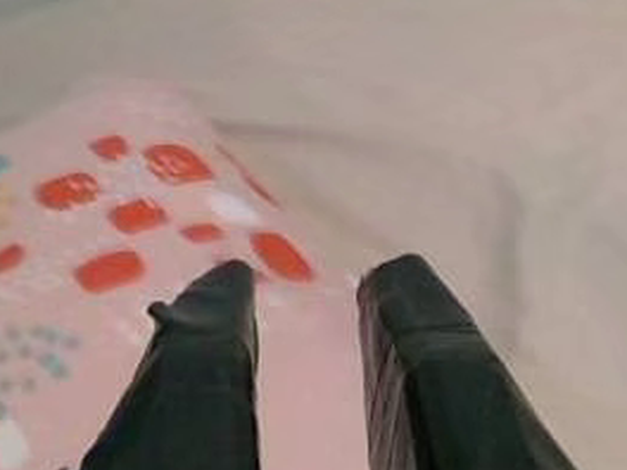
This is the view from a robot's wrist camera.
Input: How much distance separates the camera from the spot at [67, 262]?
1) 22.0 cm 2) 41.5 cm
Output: 2)
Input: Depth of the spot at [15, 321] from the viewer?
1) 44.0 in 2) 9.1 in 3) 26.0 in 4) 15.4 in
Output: 4)
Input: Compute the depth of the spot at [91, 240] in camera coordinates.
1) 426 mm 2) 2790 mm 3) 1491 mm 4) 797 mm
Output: 1)
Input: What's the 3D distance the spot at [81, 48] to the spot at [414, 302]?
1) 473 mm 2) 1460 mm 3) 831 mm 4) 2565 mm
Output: 3)
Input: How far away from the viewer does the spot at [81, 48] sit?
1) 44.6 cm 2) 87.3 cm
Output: 2)
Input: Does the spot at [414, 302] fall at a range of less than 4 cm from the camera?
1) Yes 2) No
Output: 2)
